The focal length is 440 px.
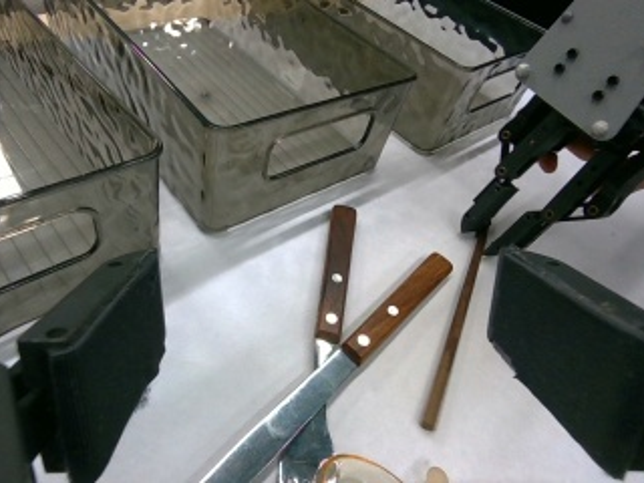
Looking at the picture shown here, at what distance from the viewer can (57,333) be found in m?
0.064

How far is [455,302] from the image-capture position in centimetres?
26.7

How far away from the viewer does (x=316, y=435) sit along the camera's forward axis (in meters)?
0.192

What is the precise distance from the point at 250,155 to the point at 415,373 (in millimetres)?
140

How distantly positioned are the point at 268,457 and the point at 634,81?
0.738 feet

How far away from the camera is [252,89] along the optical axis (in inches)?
14.43

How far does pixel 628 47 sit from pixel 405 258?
150 millimetres

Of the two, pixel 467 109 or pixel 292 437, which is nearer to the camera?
pixel 292 437

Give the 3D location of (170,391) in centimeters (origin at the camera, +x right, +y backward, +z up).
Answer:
(-6.8, -19.1, -6.7)

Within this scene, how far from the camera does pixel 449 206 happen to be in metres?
0.327

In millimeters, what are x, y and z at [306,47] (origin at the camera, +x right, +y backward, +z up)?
(-12, -345, 154)

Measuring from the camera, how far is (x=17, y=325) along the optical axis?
18.6 cm

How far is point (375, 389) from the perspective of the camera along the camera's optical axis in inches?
8.53

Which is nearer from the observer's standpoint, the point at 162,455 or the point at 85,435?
the point at 85,435

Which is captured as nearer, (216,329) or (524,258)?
(524,258)

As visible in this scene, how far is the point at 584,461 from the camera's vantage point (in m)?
0.218

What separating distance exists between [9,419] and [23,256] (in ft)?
0.648
